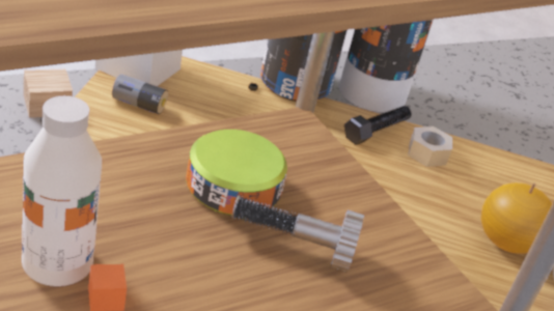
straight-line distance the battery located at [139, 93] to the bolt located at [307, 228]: 0.244 m
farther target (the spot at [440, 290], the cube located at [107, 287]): the spot at [440, 290]
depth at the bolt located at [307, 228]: 0.677 m
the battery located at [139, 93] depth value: 0.820 m
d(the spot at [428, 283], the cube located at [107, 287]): 0.265 m
